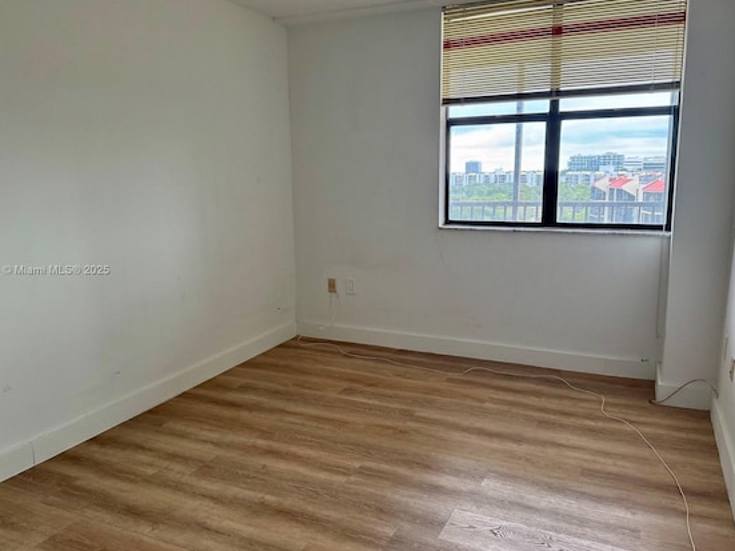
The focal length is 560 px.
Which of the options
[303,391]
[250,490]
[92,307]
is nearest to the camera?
[250,490]

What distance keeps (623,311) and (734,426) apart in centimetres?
127

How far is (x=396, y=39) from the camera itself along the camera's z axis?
3.91 metres

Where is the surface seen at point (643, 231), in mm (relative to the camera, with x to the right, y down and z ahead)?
(1716, -274, 3465)

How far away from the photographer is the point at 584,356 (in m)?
3.72

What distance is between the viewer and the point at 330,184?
14.2 feet

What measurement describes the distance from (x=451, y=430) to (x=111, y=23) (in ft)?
9.05

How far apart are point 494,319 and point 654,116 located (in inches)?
64.3

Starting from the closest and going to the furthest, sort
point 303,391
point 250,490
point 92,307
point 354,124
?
1. point 250,490
2. point 92,307
3. point 303,391
4. point 354,124

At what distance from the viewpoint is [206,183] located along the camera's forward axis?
11.8 feet

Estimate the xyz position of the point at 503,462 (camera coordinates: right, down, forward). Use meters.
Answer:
(0.63, 0.87, 2.60)

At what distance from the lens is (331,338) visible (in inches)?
179

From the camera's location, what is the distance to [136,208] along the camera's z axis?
310 cm

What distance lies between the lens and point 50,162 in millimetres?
2609

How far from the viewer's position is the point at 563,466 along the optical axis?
2.56m

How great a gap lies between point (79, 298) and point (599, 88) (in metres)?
3.20

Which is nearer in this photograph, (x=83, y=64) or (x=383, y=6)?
(x=83, y=64)

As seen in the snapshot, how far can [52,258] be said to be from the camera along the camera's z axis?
266cm

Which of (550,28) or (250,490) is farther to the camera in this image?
(550,28)

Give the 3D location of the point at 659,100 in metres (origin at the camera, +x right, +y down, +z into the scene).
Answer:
(1.75, -1.05, 3.33)

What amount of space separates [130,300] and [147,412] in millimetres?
658

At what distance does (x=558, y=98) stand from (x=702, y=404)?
2.01 meters

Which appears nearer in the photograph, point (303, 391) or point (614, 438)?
point (614, 438)
